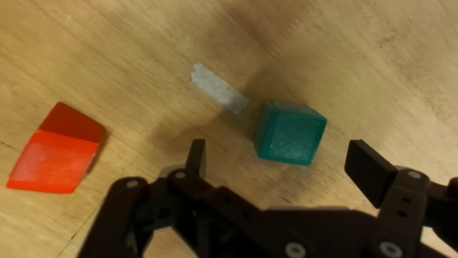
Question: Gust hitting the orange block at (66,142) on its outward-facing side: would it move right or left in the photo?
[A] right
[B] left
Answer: A

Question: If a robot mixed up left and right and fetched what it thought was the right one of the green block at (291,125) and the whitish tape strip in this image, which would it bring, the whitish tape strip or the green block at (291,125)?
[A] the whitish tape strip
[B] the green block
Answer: A

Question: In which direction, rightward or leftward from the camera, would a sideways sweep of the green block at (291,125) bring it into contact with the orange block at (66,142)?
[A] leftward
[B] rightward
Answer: A

